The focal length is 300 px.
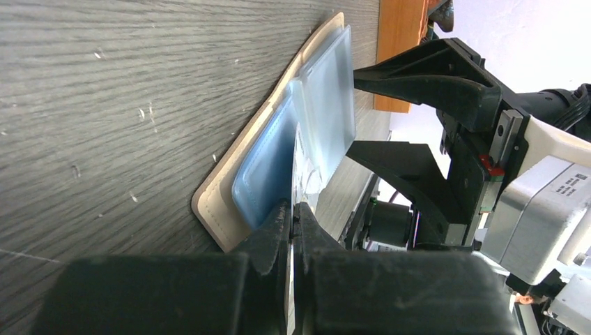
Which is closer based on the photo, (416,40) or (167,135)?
(167,135)

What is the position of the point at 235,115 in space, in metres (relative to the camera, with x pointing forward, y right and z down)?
(0.116, -0.023, -0.021)

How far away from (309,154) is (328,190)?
94 millimetres

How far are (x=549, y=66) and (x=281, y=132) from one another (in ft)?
2.088

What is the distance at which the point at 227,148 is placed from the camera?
0.115 m

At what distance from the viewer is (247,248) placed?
0.084 metres

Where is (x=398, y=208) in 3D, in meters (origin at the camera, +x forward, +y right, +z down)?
(0.440, 0.151, 0.057)

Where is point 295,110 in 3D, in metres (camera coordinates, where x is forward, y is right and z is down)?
(0.151, 0.000, -0.030)

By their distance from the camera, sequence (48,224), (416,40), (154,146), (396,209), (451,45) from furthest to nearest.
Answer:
1. (396,209)
2. (416,40)
3. (451,45)
4. (154,146)
5. (48,224)

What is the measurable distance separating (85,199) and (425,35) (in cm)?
52.8

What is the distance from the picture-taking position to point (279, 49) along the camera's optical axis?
0.140m

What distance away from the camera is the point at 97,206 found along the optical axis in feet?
0.231

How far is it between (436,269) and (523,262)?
11.8 cm

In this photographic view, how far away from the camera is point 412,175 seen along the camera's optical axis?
224 mm

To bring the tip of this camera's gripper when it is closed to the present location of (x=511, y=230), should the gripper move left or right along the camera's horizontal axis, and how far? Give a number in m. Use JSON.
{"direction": "right", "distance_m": 0.090}

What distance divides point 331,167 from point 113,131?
0.519ft

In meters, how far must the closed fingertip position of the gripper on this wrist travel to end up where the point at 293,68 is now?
0.069

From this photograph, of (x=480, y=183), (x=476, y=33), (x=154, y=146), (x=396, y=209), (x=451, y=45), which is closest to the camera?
(x=154, y=146)

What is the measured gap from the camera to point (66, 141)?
0.062m

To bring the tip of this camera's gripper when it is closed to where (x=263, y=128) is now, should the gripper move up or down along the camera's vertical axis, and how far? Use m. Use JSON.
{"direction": "up", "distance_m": 0.035}

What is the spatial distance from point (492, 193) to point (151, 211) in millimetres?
175

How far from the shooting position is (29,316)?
61mm

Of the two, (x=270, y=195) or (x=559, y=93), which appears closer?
(x=270, y=195)

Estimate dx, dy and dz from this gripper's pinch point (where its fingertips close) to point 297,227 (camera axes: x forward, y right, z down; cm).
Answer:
(-4.6, 0.3, 0.2)

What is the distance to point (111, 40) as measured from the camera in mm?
67

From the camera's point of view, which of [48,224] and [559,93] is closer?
[48,224]

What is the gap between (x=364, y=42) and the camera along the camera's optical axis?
302mm
